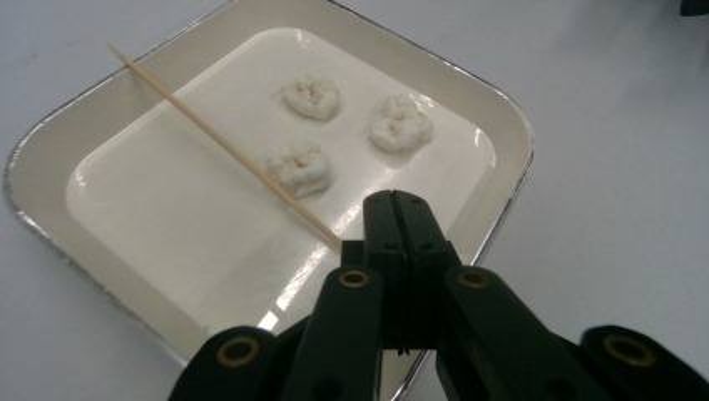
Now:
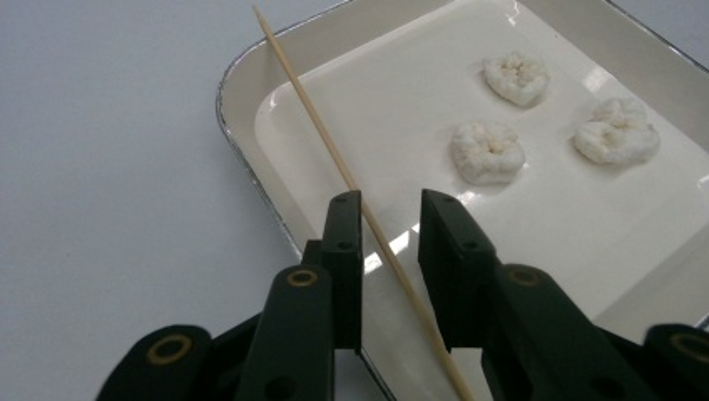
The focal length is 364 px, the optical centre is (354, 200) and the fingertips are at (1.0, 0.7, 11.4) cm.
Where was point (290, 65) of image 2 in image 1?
[92, 133]
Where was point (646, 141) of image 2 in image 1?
[419, 125]
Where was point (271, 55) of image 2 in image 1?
[67, 127]
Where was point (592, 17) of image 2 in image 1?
[362, 34]
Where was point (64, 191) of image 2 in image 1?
out of view
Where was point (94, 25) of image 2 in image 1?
out of view
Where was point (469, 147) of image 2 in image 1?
[278, 168]
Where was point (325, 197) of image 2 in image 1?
[164, 254]
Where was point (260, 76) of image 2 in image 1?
[58, 151]
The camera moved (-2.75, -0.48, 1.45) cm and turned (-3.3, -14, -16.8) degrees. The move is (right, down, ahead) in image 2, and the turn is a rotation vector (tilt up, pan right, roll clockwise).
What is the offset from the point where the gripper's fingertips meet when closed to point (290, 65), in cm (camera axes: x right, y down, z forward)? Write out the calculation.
Same point in image 1: (92, 133)
Lens distortion: small
With the camera's turn undone = (92, 133) rotated by (3.3, 14, 16.8) degrees = (233, 67)
Parallax in x = 233 - 290 = -57 px
Pixels from centre = 233 - 354 = -121 px
Depth = (focal length · move right - pixels from centre · move ahead) / parallax = (364 · (-2.75) - (-121) · 1.45) / (-57) = (-1001 - (-175.45)) / (-57) = -825.55 / (-57) = 14.5 cm
Right of the camera = (x - centre x) · depth / focal length = (290 - 354) · 14.5 / 364 = -2.5 cm
Down from the camera = (y - centre y) · depth / focal length = (65 - 200) · 14.5 / 364 = -5.4 cm
Offset = (right, down, depth) - fingertips = (-2.5, -5.4, 14.5) - (1.0, 0.7, 11.4) = (-3.5, -6.1, 3.1) cm
If I closed now, would that point be between the fingertips? no
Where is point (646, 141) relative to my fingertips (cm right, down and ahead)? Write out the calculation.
Same point in image 1: (419, 125)
Lens distortion: small
With the camera's turn undone = (419, 125) rotated by (3.3, 14, 16.8) degrees = (542, 134)
Parallax in x = 542 - 646 = -104 px
Pixels from centre = 542 - 354 = 188 px
Depth = (focal length · move right - pixels from centre · move ahead) / parallax = (364 · (-2.75) - 188 · 1.45) / (-104) = (-1001 - 272.6) / (-104) = -1273.6 / (-104) = 12.2 cm
Right of the camera = (x - centre x) · depth / focal length = (646 - 354) · 12.2 / 364 = 9.8 cm
Down from the camera = (y - centre y) · depth / focal length = (141 - 200) · 12.2 / 364 = -2.0 cm
Offset = (right, down, depth) - fingertips = (9.8, -2.0, 12.2) - (1.0, 0.7, 11.4) = (8.8, -2.7, 0.8) cm
If I closed now, would that point be between the fingertips? no
